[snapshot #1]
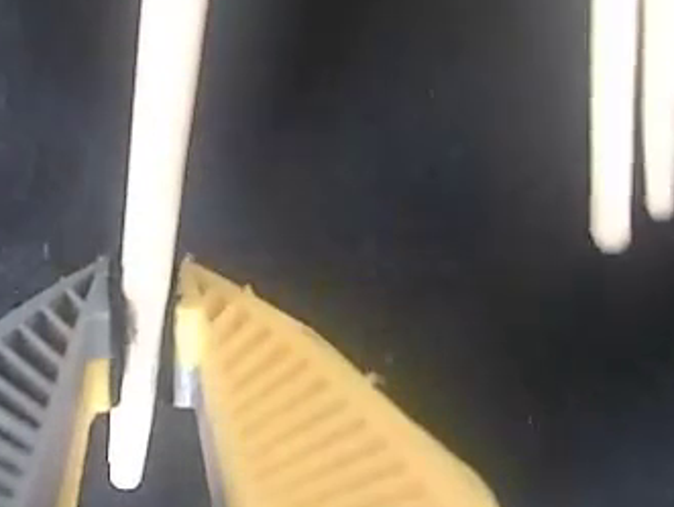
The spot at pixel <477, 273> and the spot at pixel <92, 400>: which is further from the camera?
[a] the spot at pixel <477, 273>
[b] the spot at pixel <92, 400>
[a]

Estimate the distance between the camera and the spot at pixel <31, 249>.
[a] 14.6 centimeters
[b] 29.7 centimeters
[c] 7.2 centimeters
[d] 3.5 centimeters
[a]

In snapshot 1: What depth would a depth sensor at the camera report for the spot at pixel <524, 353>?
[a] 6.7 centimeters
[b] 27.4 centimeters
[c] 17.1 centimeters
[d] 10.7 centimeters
[c]

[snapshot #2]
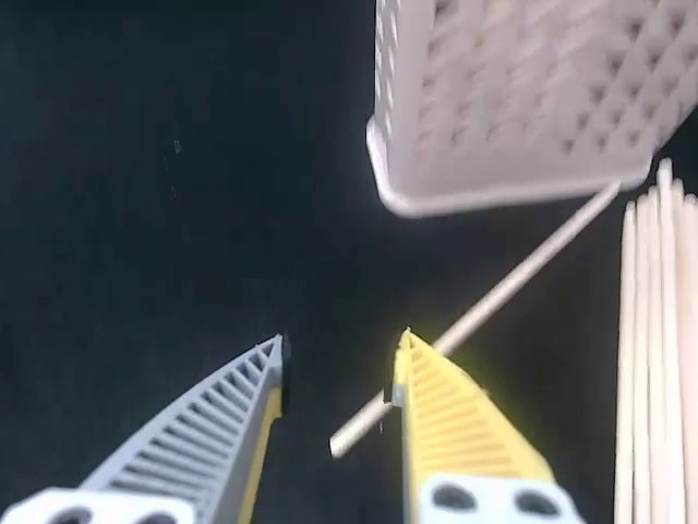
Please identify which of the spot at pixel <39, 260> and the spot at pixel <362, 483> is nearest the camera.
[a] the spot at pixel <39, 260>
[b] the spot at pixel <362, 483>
[b]

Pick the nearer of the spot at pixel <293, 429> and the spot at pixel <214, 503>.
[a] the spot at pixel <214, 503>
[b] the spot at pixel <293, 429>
[a]

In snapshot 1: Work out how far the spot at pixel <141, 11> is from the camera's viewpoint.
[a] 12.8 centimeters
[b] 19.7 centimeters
[a]

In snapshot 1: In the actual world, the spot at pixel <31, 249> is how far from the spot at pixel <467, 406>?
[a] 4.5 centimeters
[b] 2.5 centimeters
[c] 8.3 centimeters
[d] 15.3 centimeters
[c]

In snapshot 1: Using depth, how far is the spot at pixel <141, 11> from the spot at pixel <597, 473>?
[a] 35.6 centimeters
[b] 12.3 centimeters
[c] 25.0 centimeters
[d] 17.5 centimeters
[b]

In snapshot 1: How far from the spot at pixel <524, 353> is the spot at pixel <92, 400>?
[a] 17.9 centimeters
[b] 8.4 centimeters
[b]

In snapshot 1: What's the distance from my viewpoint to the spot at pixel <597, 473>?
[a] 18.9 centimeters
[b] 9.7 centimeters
[a]

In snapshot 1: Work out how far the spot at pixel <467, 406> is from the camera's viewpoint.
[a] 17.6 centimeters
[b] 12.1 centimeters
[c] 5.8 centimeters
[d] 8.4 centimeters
[a]

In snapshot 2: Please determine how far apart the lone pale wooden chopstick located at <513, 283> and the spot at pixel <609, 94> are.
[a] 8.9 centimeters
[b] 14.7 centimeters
[a]

